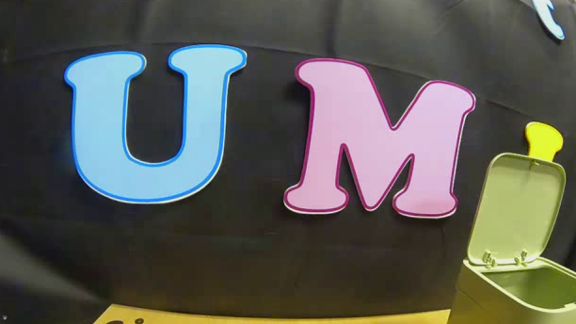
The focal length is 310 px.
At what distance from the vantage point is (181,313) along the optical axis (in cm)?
56.7

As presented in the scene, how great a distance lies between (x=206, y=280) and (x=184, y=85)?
1.363 ft

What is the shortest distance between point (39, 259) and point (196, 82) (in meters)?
0.542

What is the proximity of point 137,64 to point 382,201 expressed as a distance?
518 mm

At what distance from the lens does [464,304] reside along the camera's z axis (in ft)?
1.114

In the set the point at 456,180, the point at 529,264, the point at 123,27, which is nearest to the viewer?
the point at 529,264

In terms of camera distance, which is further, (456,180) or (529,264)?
(456,180)

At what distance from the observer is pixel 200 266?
52.8 cm

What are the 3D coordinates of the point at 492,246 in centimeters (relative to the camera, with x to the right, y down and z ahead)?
(33.0, 13.4, 38.5)

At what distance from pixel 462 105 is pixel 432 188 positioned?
201 mm

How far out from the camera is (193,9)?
46.2 cm

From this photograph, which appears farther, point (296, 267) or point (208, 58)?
point (296, 267)

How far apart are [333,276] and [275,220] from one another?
18.3cm

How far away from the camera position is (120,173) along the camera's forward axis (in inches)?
18.45

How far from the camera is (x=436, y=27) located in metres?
0.510

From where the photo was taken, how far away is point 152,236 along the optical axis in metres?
0.505

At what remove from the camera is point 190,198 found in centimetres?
49.7

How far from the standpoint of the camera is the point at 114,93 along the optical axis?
452 millimetres

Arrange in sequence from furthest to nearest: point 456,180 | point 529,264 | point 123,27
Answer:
point 456,180 → point 123,27 → point 529,264

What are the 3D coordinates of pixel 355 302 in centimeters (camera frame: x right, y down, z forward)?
(14.7, 33.7, 56.7)

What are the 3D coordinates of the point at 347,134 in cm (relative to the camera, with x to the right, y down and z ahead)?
(10.0, -5.6, 50.5)

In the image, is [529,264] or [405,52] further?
[405,52]

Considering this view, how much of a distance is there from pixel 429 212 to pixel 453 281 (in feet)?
0.694
